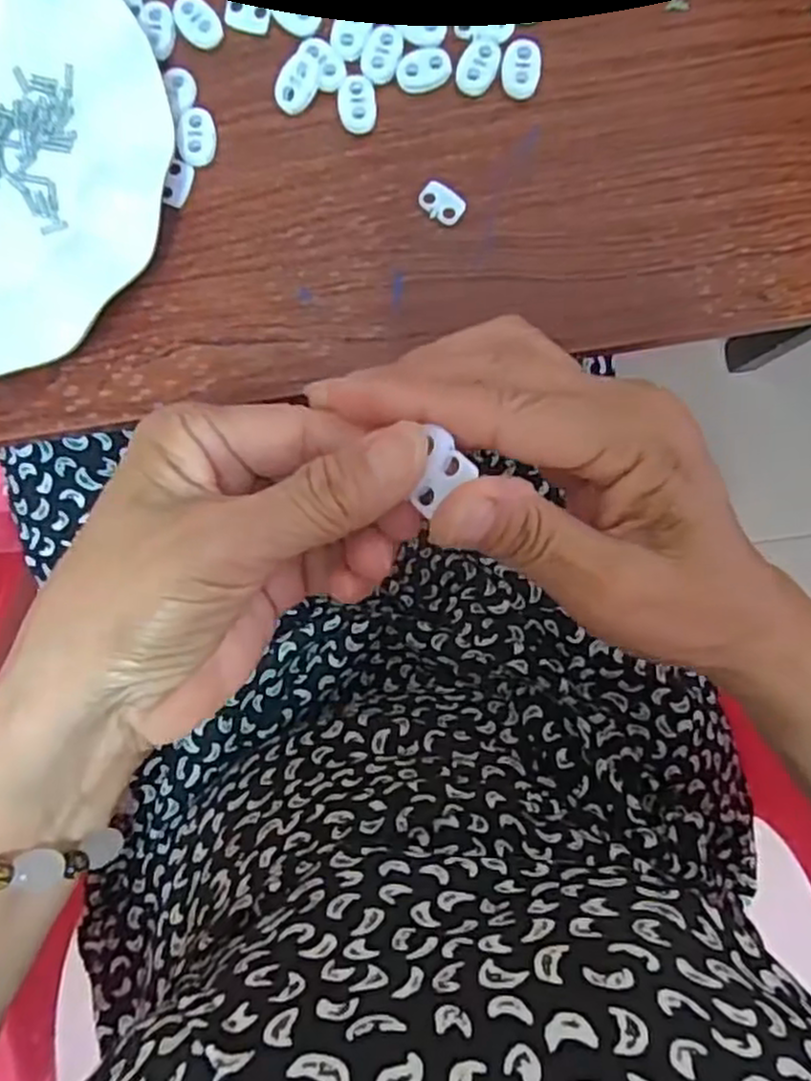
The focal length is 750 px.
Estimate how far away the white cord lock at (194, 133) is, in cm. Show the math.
Opposite edges: (195, 106), (198, 168)
True span ≈ 2.6 cm
Apparent span = √((198 − 195)² + (168 − 106)²) = 62 px
Depth = focal length × true span / apparent span = 750 × 2.6 / 62 = 31.5 cm
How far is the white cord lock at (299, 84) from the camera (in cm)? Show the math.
Opposite edges: (296, 53), (296, 116)
True span ≈ 2.6 cm
Apparent span = 116 − 53 = 63 px
Depth = focal length × true span / apparent span = 750 × 2.6 / 63 = 31.0 cm
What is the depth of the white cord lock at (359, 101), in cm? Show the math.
Opposite edges: (353, 74), (361, 136)
True span ≈ 2.6 cm
Apparent span = √((361 − 353)² + (136 − 74)²) = 63 px
Depth = focal length × true span / apparent span = 750 × 2.6 / 63 = 31.0 cm
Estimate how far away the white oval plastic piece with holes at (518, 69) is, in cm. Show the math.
Opposite edges: (523, 38), (519, 101)
True span ≈ 2.6 cm
Apparent span = √((523 − 519)² + (101 − 38)²) = 63 px
Depth = focal length × true span / apparent span = 750 × 2.6 / 63 = 31.0 cm
